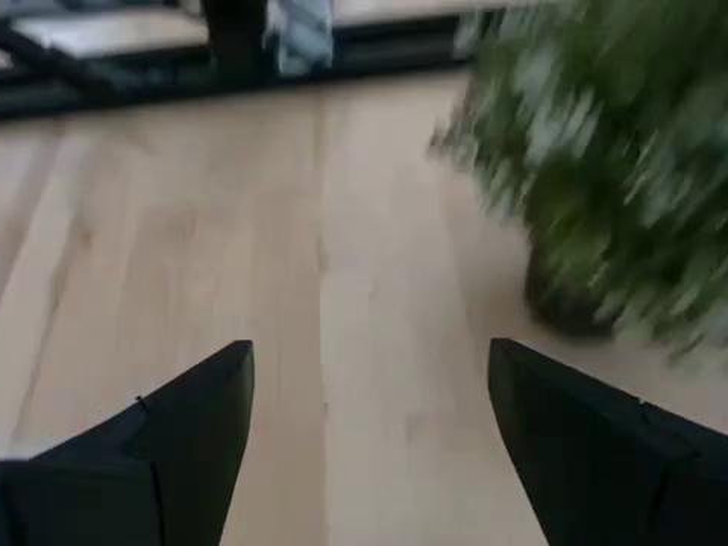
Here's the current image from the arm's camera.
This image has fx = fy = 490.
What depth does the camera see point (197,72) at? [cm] approx. 45.1 cm
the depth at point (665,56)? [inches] approx. 6.4 in
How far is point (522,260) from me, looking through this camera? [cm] approx. 34.2 cm
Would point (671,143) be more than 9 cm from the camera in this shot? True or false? true
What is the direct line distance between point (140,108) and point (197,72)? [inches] approx. 2.6 in
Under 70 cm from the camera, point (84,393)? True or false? true
